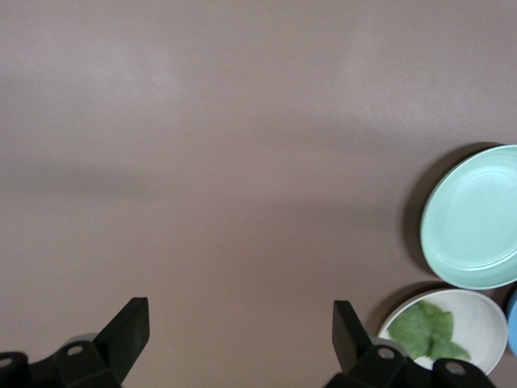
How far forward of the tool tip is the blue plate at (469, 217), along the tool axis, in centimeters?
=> 25.2
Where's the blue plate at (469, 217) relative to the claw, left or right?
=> right
